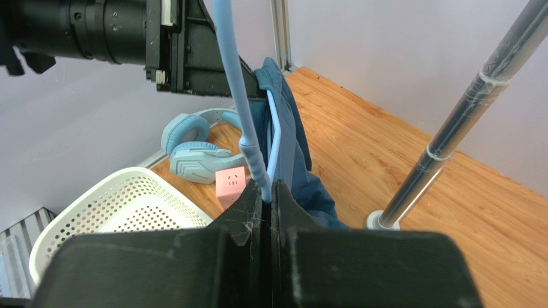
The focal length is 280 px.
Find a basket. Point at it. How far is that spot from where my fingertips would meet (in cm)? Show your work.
Where the fingertips would meet: at (269, 184), depth ~ 14.9 cm
Basket: at (132, 203), depth ~ 58.3 cm
Ahead = object depth - fingertip depth = 58.3 - 14.9 = 43.4 cm
Right of the fingertips ~ -29.3 cm
Down from the fingertips ~ 9.1 cm
Straight-line distance = sqrt(ahead**2 + right**2 + down**2) = sqrt(43.4**2 + (-29.3)**2 + 9.1**2) = 53.1 cm
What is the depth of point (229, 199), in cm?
53.0
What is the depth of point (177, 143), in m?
0.582
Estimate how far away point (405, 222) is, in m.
0.505
